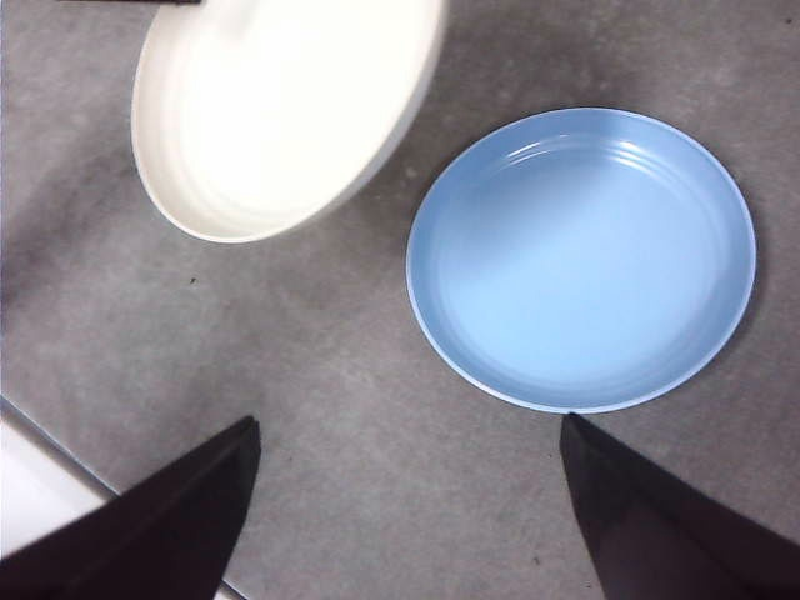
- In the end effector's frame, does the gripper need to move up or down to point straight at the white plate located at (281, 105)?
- up
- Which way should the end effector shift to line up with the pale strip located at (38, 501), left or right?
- left
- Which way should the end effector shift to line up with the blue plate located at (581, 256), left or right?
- right
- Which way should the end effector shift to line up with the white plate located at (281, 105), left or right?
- left
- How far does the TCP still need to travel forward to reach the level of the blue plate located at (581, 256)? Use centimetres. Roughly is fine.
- 24 centimetres
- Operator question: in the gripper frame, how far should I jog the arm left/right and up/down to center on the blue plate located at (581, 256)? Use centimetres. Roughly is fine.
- right: 11 centimetres / down: 3 centimetres
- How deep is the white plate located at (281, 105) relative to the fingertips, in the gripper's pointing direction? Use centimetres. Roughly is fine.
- 23 centimetres
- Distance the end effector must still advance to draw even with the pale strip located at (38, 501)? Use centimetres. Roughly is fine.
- 22 centimetres
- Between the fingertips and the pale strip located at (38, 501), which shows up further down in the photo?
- the pale strip located at (38, 501)
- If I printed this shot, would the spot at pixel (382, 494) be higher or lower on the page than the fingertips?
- lower
